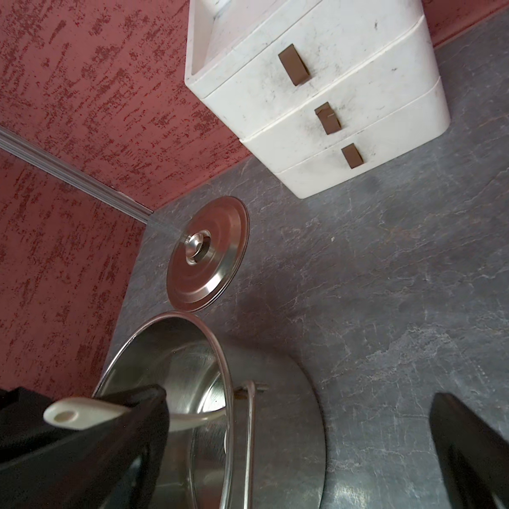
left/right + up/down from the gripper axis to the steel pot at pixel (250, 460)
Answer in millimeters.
Move the gripper 32 mm to the left and 122 mm down.
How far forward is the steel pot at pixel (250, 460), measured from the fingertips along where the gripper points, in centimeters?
Estimated 5.3 cm.
